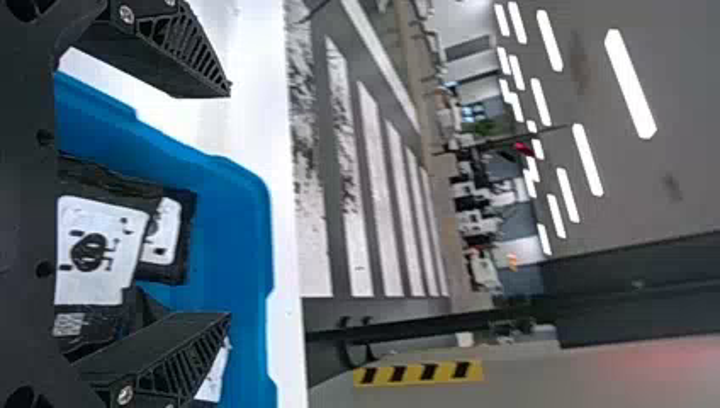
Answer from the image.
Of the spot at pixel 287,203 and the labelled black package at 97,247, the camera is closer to the labelled black package at 97,247.
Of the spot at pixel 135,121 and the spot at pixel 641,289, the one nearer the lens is the spot at pixel 135,121.
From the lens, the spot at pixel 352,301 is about 2.51m away.
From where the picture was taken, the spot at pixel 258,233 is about 0.38m away.
